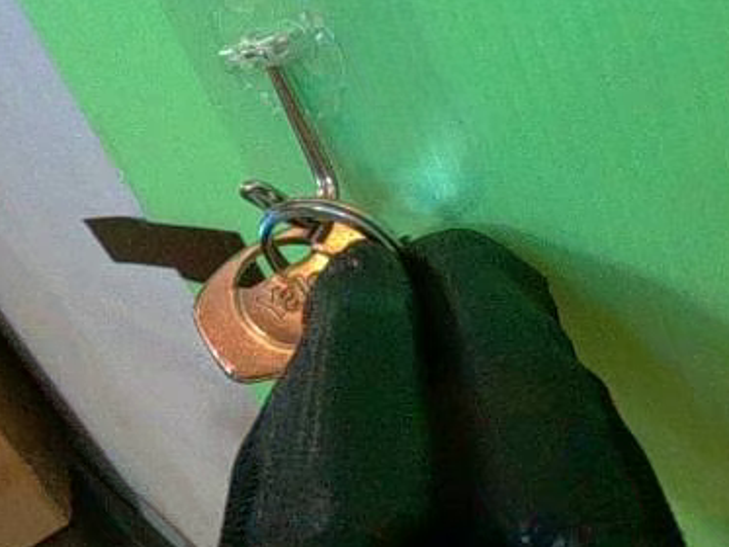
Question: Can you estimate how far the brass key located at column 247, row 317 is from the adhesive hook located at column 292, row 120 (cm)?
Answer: My estimate is 2.7 cm.

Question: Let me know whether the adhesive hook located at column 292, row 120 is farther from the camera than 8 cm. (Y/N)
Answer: Y

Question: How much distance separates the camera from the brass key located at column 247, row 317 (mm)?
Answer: Estimated at 108 mm.

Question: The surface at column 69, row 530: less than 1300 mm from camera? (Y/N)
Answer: Y

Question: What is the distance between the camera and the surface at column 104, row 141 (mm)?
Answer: About 168 mm from the camera.

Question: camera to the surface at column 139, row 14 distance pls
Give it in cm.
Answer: It's about 11.8 cm away.

